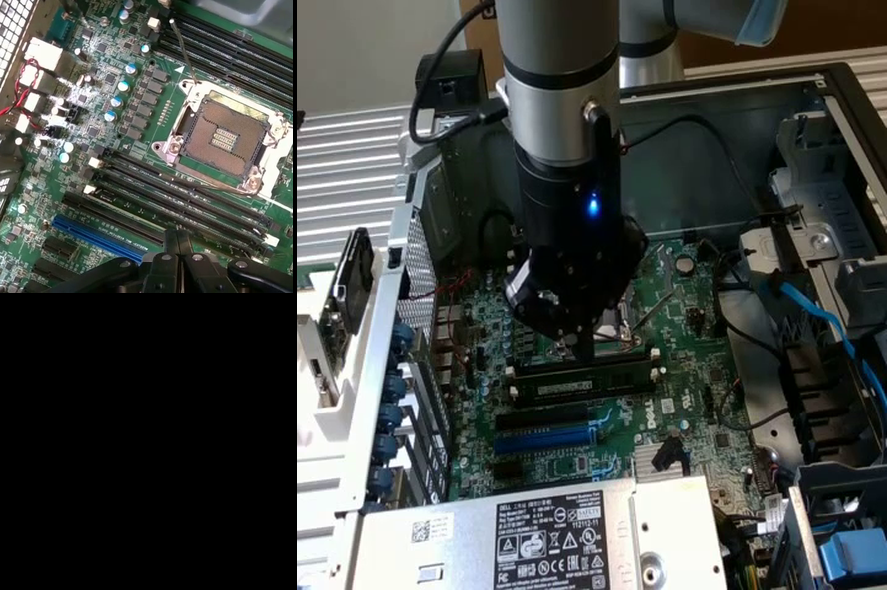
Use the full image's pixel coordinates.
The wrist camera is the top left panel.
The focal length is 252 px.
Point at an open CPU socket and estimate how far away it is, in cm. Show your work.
Position in the image: (225, 140)
Edges: (177, 117), (278, 162)
Size in pixels = sqrt((278 - 177)**2 + (162 - 117)**2) = 111 px
Real size ~ 8.7 cm
Distance = focal length * real size / size in pixels = 252 * 8.7 / 111 = 19.8 cm
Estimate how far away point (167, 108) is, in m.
0.21
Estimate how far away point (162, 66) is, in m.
0.21
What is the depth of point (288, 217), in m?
0.21
